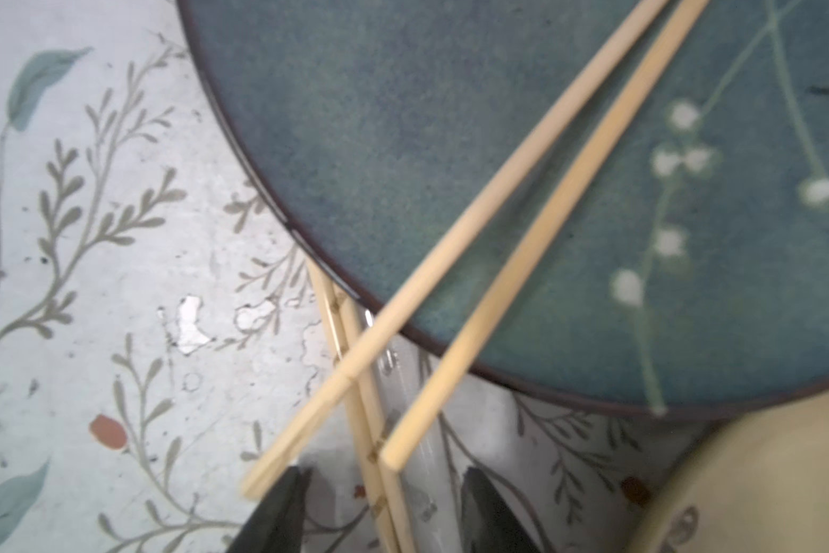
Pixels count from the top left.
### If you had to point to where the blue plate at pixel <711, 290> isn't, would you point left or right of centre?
left

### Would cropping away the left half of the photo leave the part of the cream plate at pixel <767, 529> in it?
yes

